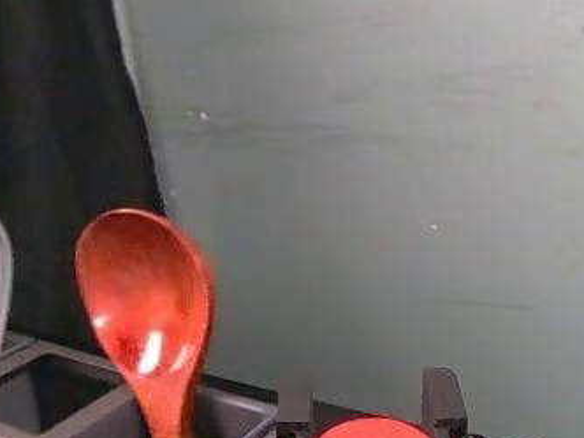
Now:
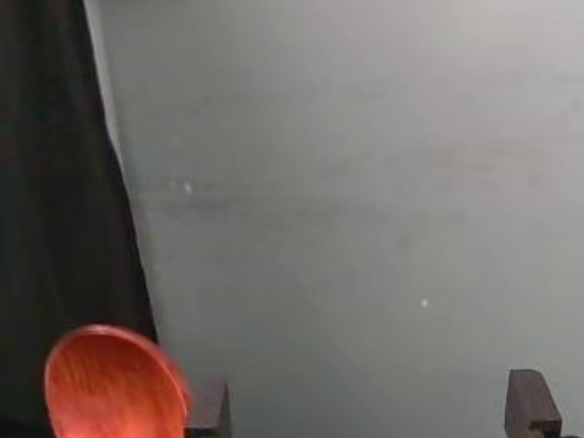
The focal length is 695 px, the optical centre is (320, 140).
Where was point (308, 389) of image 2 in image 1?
[319, 308]
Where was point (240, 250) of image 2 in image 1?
[253, 176]
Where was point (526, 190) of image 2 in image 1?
[532, 116]
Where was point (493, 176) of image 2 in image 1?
[500, 102]
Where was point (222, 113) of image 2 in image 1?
[235, 42]
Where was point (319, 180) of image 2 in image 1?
[330, 107]
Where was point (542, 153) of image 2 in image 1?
[548, 79]
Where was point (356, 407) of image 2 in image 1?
[364, 325]
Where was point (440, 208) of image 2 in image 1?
[448, 134]
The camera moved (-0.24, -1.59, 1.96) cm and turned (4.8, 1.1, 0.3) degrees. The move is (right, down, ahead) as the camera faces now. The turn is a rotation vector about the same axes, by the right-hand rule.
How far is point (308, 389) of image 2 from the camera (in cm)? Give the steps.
Same point in image 1: (319, 308)
Lens distortion: small
Without the rotation = (319, 308) rotated by (-4.8, -1.1, -0.3) degrees = (307, 371)
Disparity in y = 371 - 389 = -18 px
Pixels from centre = 371 - 140 = 231 px
Depth = (focal length * move down - pixels from centre * move ahead) / disparity = (695 * (-1.59) - 231 * 1.96) / (-18) = (-1105.05 - 452.76) / (-18) = -1557.81 / (-18) = 86.5 cm
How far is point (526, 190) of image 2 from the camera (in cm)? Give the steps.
Same point in image 1: (532, 116)
Lens distortion: small
Without the rotation = (532, 116) rotated by (-4.8, -1.1, -0.3) degrees = (518, 173)
Disparity in y = 173 - 190 = -17 px
Pixels from centre = 173 - 140 = 33 px
Depth = (focal length * move down - pixels from centre * move ahead) / disparity = (695 * (-1.59) - 33 * 1.96) / (-17) = (-1105.05 - 64.68) / (-17) = -1169.73 / (-17) = 68.8 cm
